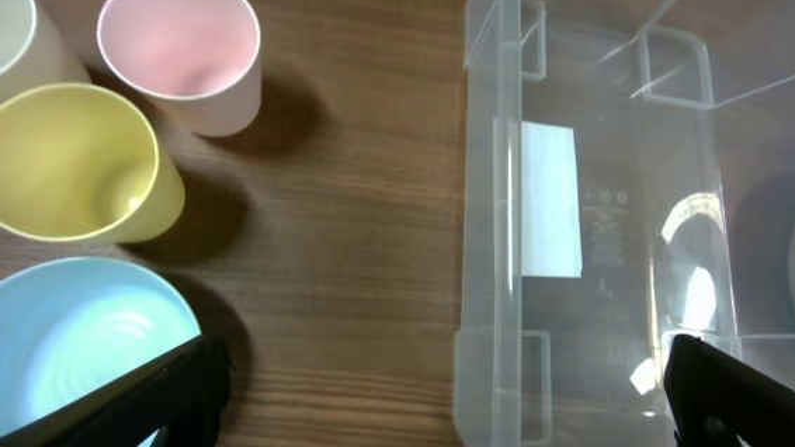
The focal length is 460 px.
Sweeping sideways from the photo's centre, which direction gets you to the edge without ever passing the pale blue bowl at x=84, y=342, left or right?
right
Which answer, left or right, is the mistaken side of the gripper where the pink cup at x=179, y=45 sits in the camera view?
right
